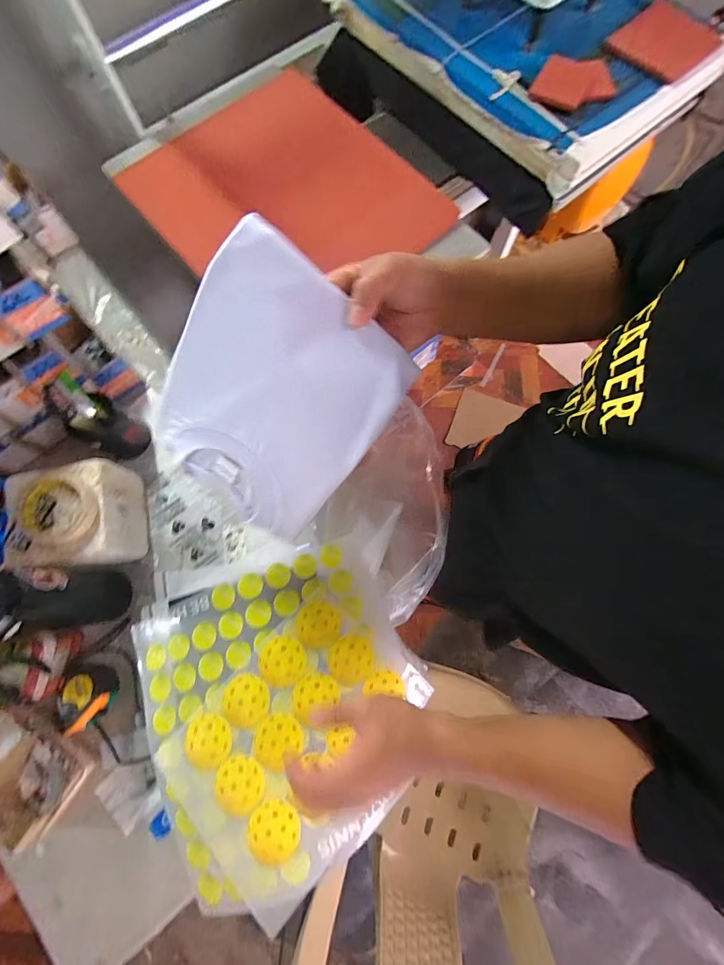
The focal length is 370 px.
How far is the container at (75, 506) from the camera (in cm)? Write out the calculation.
Edges: (5, 512), (147, 512)
Actual size ~ 21.0 cm
Apparent size = 147 - 5 = 142 px
Depth = focal length * actual size / apparent size = 370 * 21.0 / 142 = 54.7 cm
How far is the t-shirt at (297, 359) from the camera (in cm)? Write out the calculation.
Edges: (324, 275), (172, 482)
Actual size ~ 23.5 cm
Apparent size = sqrt((324 - 172)**2 + (482 - 275)**2) = 257 px
Depth = focal length * actual size / apparent size = 370 * 23.5 / 257 = 33.8 cm
